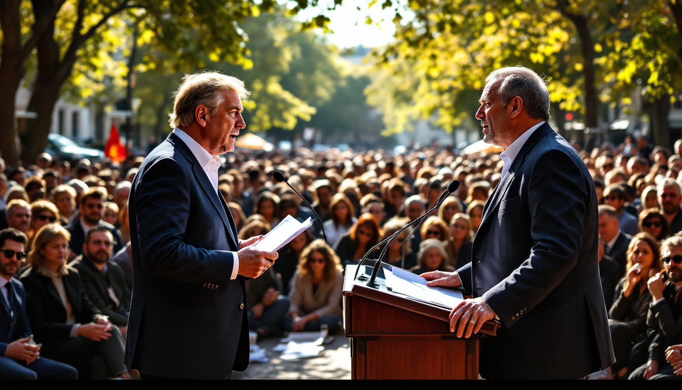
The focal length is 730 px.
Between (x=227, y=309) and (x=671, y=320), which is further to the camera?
(x=671, y=320)

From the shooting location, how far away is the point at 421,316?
9.37 feet

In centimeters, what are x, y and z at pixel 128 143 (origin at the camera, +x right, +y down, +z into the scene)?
(-805, -195, 2747)

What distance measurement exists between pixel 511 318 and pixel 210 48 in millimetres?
11964

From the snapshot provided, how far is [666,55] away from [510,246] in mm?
8117

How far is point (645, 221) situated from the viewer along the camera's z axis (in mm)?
8086

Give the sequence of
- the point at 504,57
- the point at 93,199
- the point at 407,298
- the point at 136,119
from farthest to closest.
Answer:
the point at 136,119
the point at 504,57
the point at 93,199
the point at 407,298

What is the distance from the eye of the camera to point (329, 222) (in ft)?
37.2

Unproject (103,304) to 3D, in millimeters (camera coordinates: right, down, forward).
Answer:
(-2357, 1086, 7219)

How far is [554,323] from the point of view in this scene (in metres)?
3.07

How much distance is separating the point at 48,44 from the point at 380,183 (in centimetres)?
755

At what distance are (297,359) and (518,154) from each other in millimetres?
5779

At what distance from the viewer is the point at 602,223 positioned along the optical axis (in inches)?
315

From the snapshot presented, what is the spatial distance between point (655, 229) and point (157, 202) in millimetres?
6552

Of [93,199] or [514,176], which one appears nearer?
[514,176]

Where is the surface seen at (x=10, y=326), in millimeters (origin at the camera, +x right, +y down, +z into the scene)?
(-2735, 1089, 6012)

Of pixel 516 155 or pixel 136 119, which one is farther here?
pixel 136 119

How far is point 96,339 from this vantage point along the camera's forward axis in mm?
6688

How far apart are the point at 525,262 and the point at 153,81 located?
36.7 meters

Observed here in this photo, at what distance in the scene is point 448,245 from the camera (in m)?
9.41

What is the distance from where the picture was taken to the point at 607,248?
8.01 meters

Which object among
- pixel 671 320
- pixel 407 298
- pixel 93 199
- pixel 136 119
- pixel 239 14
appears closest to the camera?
pixel 407 298

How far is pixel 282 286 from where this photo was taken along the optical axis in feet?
34.4
